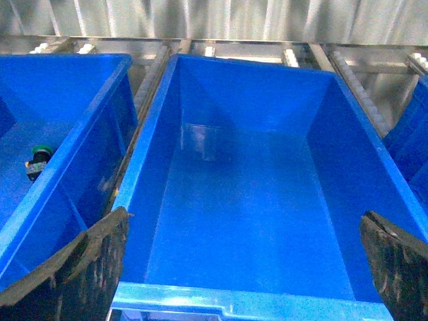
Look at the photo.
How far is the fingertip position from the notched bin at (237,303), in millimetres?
Measured at the fingertips, my distance to the notched bin at (237,303) is 148 millimeters.
